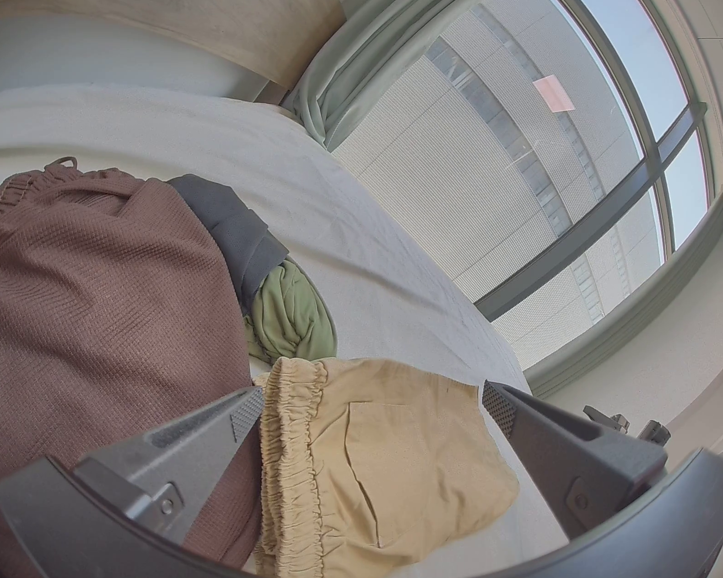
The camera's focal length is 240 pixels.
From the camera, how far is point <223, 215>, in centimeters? Approximately 19.2cm
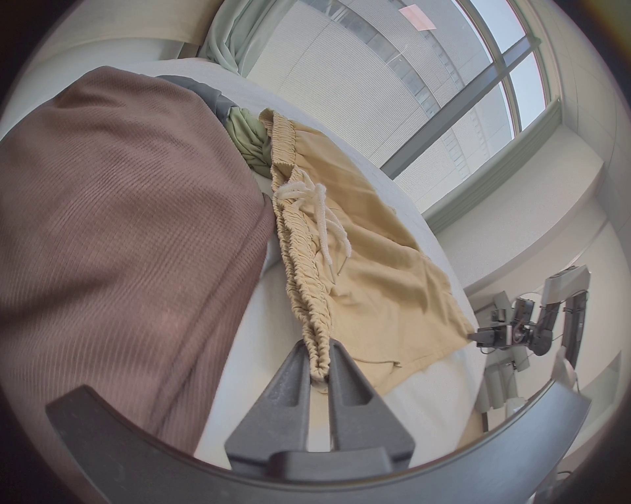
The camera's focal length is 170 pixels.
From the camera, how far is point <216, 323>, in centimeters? Approximately 8.1cm
